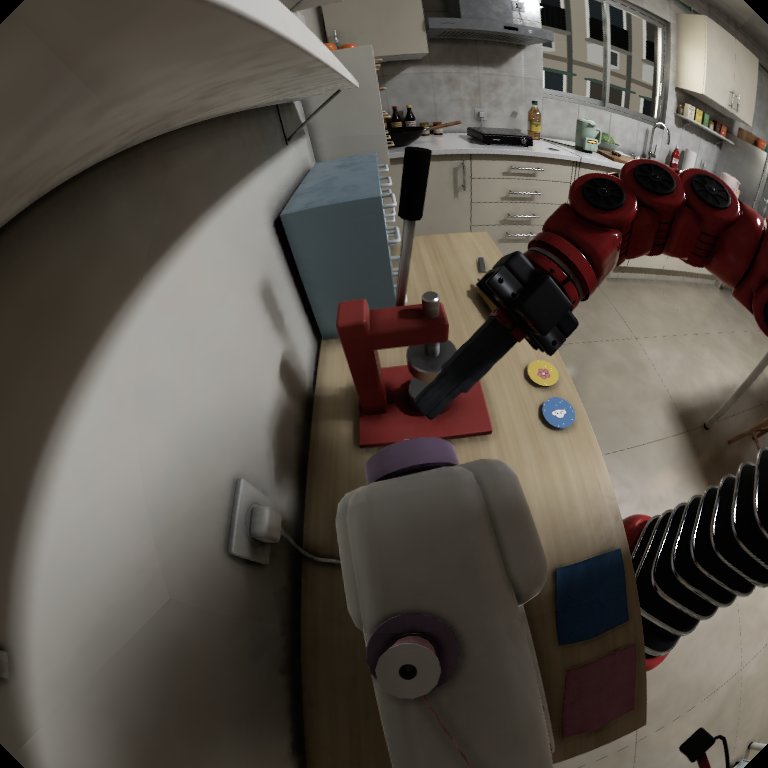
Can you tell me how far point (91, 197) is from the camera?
0.122 m

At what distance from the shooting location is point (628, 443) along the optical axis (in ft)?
3.770

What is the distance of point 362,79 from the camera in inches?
22.85

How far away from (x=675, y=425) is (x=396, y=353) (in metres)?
1.587

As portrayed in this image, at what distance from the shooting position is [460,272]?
78.7 cm

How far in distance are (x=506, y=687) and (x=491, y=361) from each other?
0.232 m

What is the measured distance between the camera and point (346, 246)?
20.10 inches

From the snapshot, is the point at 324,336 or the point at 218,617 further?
the point at 324,336

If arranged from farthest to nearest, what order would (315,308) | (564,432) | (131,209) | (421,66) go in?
1. (421,66)
2. (315,308)
3. (564,432)
4. (131,209)

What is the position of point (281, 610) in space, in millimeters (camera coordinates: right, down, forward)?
(-136, 300, 331)

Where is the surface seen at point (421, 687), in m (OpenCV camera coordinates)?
(0.016, 0.127, 0.089)

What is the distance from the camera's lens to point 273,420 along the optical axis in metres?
0.427

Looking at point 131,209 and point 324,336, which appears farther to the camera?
point 324,336

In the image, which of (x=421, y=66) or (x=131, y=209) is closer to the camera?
(x=131, y=209)

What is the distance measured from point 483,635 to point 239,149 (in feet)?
1.886

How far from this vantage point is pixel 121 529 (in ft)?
0.467

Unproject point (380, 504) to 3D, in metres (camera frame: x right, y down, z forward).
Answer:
(-0.002, 0.075, 0.189)

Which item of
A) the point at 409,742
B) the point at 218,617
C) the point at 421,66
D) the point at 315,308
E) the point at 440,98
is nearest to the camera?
the point at 409,742

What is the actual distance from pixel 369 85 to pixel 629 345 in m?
1.846

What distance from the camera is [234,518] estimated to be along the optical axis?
27.8 centimetres

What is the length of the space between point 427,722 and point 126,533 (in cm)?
21.8

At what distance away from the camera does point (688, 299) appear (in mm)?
1680

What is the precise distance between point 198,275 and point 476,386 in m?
0.459
